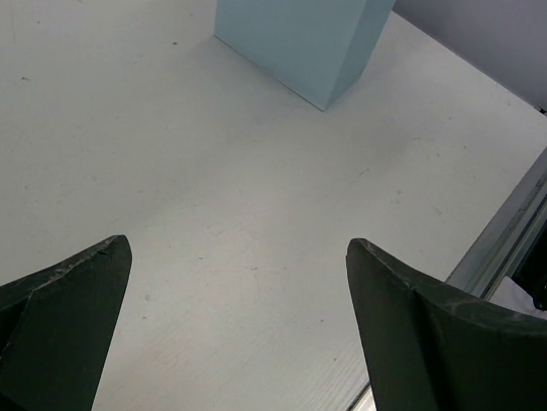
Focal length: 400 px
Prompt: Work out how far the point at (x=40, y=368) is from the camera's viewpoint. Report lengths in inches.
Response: ~3.4 in

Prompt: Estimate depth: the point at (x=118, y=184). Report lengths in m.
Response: ~0.433 m

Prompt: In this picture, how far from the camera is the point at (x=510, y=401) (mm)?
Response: ~61 mm

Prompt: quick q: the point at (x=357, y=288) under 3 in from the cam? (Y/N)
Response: N

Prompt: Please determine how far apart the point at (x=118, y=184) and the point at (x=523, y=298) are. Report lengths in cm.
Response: ~47.9 cm

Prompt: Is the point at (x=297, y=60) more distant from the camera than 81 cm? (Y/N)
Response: N

